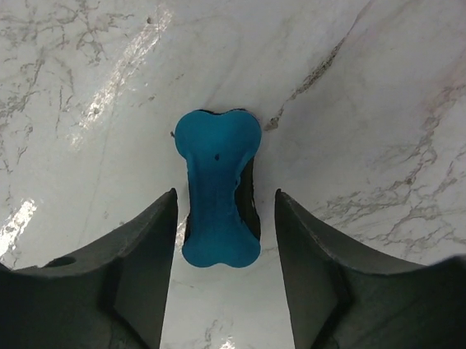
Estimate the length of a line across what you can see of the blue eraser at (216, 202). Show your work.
Actual span ≈ 6.9 cm
Edges: (216, 113), (216, 263)
Apparent span = 263 - 113 = 150 px
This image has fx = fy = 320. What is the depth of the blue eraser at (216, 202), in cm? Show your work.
Distance = focal length · actual span / apparent span = 320 · 6.9 / 150 = 14.7 cm
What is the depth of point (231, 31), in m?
0.146
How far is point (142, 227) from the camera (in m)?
0.100
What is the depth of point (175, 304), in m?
0.181
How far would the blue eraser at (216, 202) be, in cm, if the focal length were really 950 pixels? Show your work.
Distance = focal length · actual span / apparent span = 950 · 6.9 / 150 = 43.7 cm
